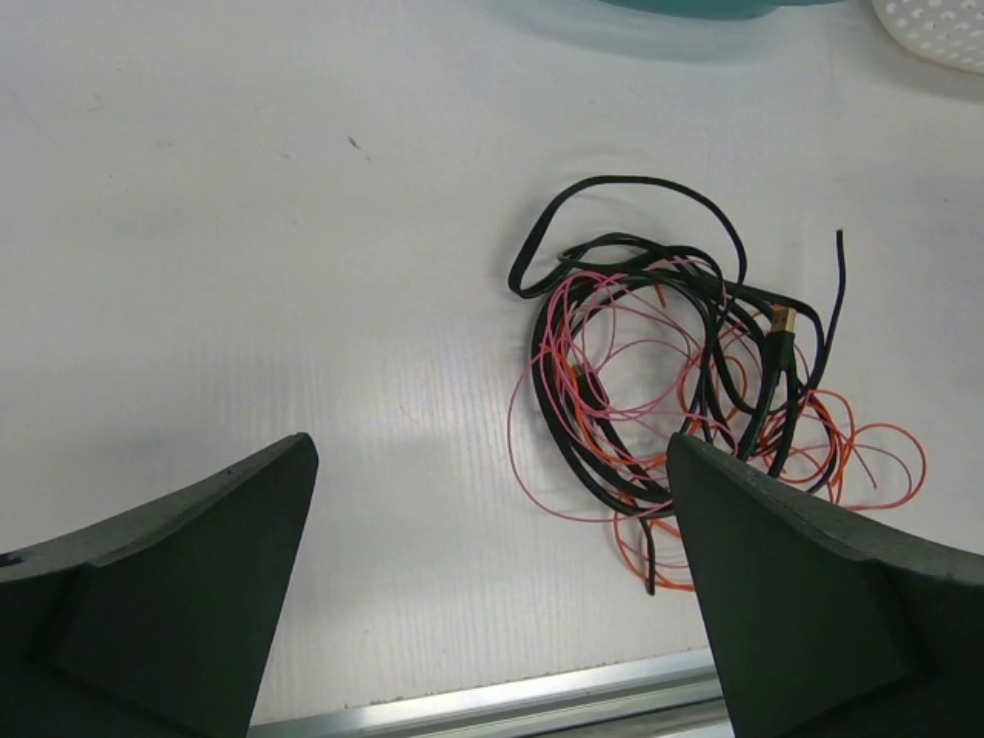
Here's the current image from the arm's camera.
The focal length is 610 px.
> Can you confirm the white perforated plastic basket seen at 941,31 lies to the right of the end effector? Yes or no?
Yes
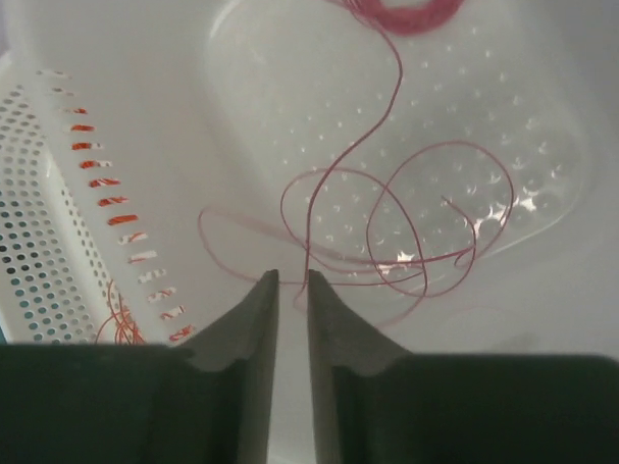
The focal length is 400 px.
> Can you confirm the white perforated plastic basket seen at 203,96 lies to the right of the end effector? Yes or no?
No
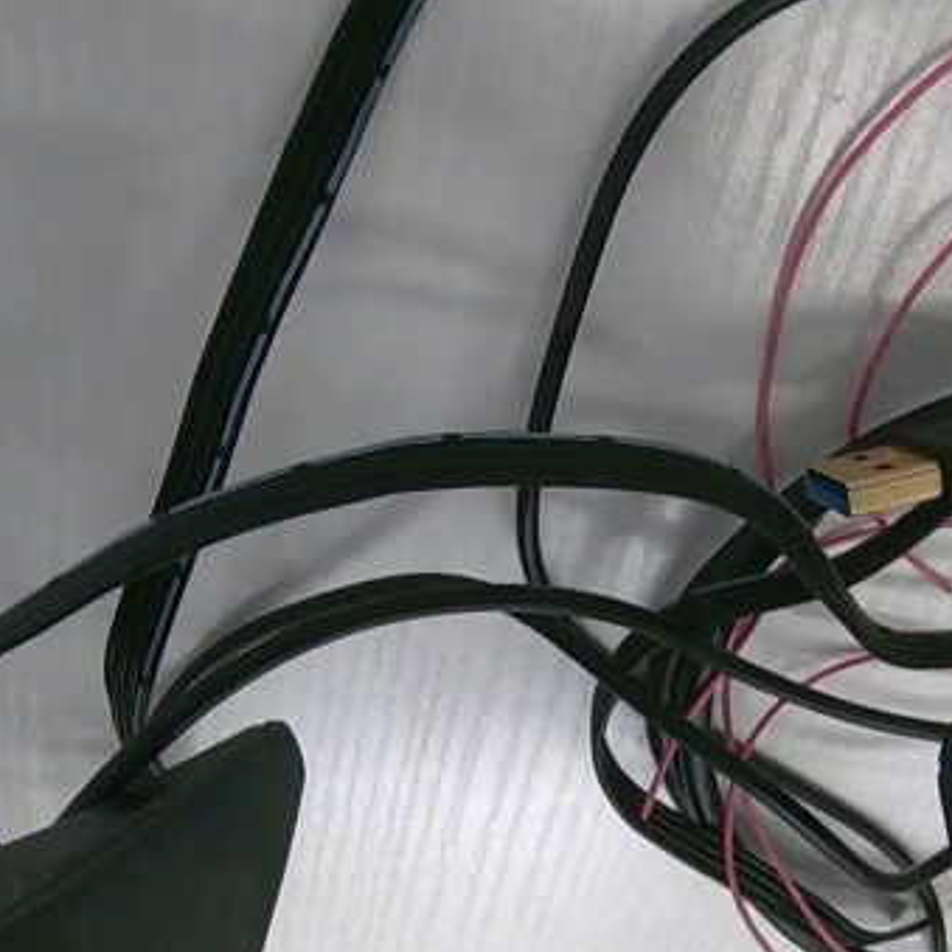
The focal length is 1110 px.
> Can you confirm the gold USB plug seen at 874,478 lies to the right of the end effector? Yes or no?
Yes
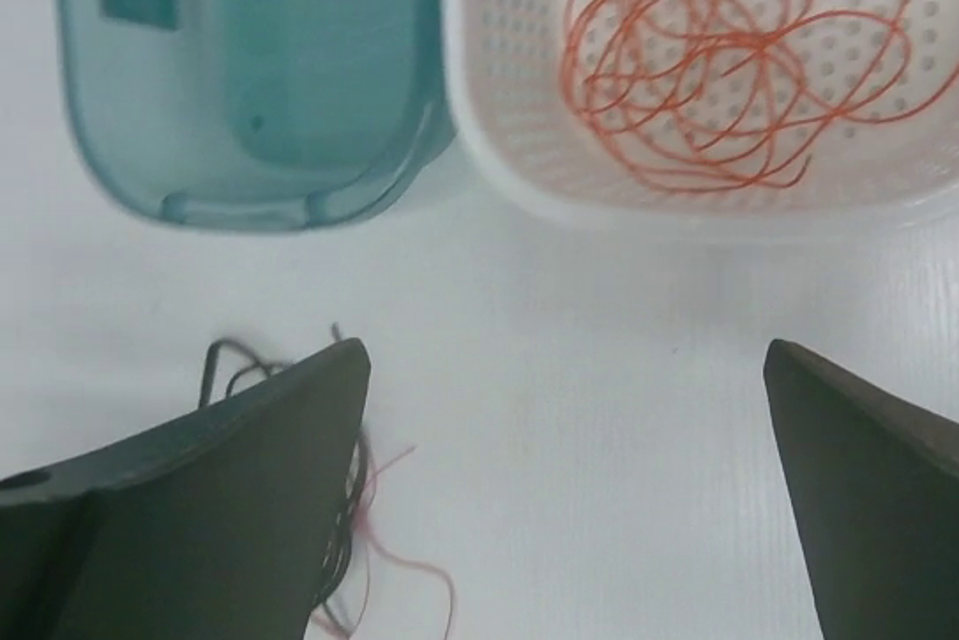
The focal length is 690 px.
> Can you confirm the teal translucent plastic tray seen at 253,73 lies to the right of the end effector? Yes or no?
No
